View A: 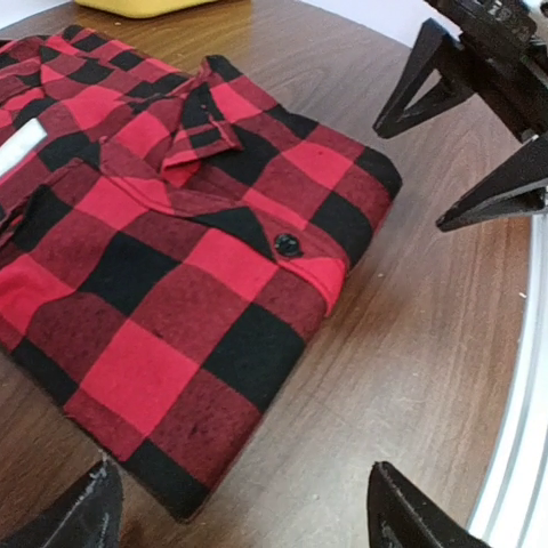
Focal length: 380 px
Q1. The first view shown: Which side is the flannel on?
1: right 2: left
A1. 2

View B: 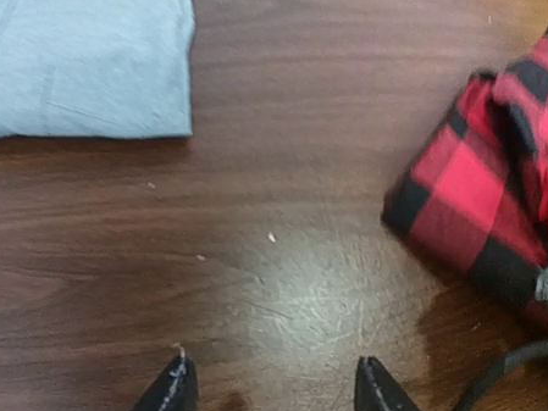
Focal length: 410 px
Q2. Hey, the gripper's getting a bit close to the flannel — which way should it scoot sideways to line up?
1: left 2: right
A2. 2

